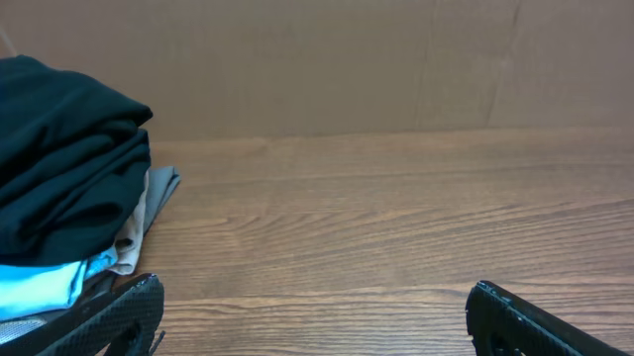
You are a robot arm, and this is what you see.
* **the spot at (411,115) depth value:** 61 cm.
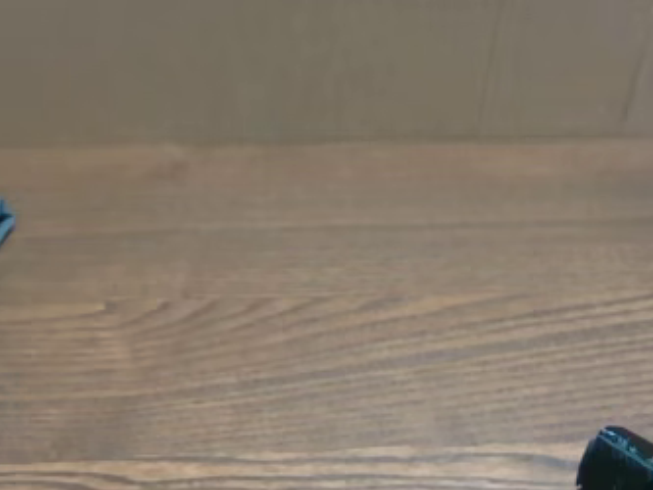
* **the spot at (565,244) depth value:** 47 cm.
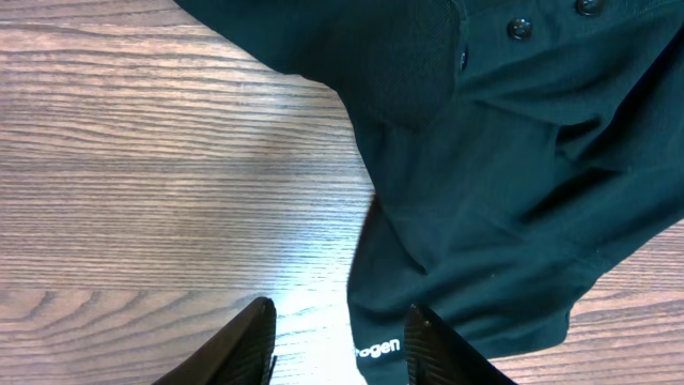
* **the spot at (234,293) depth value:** 23 cm.
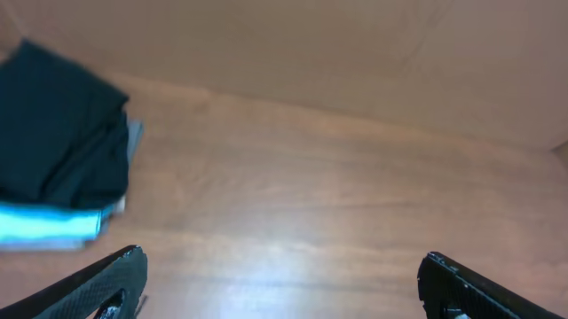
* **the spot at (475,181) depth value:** 78 cm.
